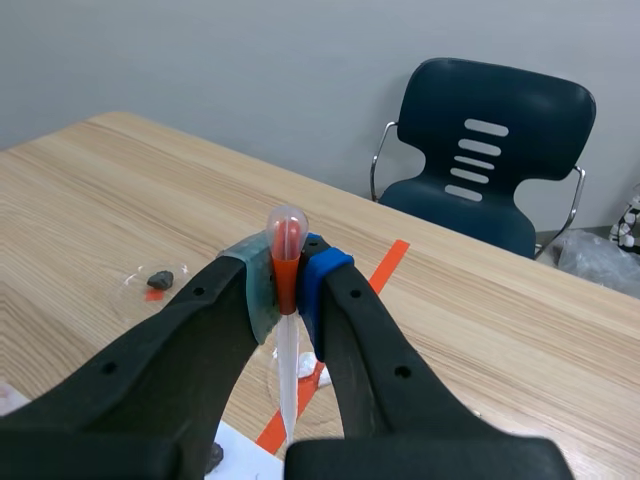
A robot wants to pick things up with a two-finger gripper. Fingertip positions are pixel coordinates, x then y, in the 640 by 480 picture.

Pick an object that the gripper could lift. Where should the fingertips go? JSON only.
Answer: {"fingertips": [[140, 291], [183, 277]]}

